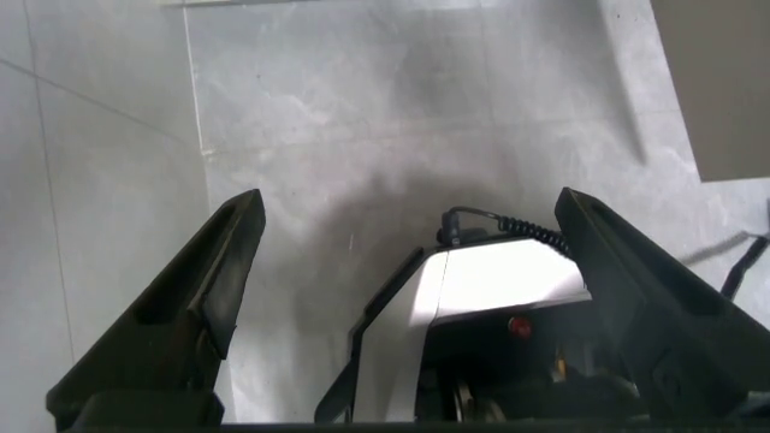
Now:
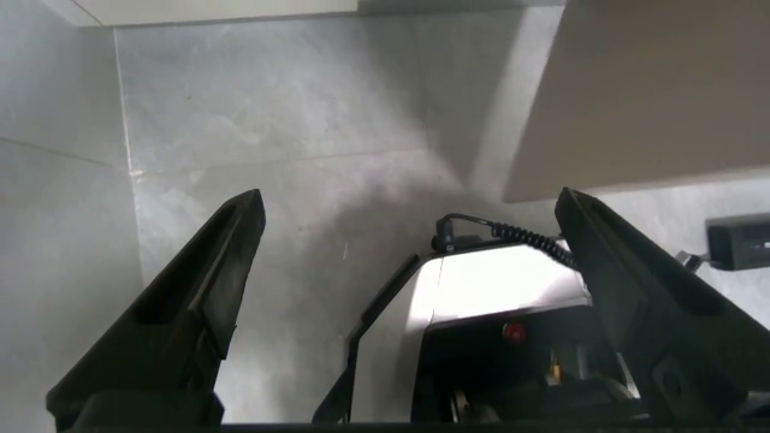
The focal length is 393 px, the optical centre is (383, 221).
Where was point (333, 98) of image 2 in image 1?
[400, 77]
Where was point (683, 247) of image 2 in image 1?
[745, 227]
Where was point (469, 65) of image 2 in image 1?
[534, 44]
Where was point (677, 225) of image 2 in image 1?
[739, 204]
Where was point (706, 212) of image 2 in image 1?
[767, 191]
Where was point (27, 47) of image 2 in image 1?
[126, 22]
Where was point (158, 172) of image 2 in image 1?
[228, 151]
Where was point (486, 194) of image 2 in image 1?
[550, 174]
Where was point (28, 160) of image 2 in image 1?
[130, 133]
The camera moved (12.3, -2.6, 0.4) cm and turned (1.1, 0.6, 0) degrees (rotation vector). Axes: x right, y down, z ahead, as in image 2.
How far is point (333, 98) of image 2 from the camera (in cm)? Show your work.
In image 1: (400, 77)
Lens distortion: small
With the camera's turn undone = (400, 77) rotated by (-1.1, -0.6, 0) degrees = (396, 86)
Parallax in x = 396 - 333 = 63 px
Pixels from centre = 396 - 383 = 13 px
Depth = (focal length × move right - pixels from centre × move ahead) / parallax = (393 × 12.3 - 13 × 0.4) / 63 = (4833.9 - 5.2) / 63 = 4828.7 / 63 = 76.6 cm
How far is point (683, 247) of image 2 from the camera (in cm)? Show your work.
In image 1: (745, 227)
Lens distortion: small
With the camera's turn undone = (745, 227) rotated by (-1.1, -0.6, 0) degrees = (738, 234)
Parallax in x = 738 - 683 = 55 px
Pixels from centre = 738 - 383 = 355 px
Depth = (focal length × move right - pixels from centre × move ahead) / parallax = (393 × 12.3 - 355 × 0.4) / 55 = (4833.9 - 142) / 55 = 4691.9 / 55 = 85.3 cm
